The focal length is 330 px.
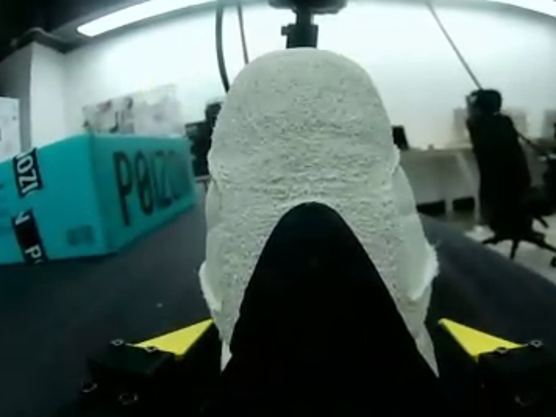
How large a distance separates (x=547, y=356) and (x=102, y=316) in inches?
10.11

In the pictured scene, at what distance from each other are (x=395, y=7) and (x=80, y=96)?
11.836 feet

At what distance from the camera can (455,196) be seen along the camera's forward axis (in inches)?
124.35

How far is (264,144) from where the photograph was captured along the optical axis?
9.1cm

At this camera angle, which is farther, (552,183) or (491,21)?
(491,21)

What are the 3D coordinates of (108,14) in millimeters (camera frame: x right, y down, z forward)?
(-1735, -1845, 2510)

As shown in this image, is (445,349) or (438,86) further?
(438,86)

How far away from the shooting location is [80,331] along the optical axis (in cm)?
18.9

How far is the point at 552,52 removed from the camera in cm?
271.4

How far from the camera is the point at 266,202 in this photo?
0.288 feet

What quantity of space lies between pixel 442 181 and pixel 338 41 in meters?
1.81

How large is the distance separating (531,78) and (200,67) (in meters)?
3.74

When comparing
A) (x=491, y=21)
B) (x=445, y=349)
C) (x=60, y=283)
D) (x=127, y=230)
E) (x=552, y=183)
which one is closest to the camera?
(x=445, y=349)

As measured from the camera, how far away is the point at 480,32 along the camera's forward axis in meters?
2.78

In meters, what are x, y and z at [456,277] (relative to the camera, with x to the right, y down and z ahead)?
(0.116, 0.046, 0.191)

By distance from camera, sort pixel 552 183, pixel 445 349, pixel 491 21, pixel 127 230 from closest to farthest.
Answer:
1. pixel 445 349
2. pixel 127 230
3. pixel 552 183
4. pixel 491 21

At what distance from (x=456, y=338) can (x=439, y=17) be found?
149.60 inches

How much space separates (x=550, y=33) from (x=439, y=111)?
2197 millimetres

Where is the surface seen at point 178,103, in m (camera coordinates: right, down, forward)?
(-0.993, -1.007, 3.023)

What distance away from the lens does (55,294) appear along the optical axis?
0.27m

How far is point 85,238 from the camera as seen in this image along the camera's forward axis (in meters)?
0.38

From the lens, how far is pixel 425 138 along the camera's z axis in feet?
9.80
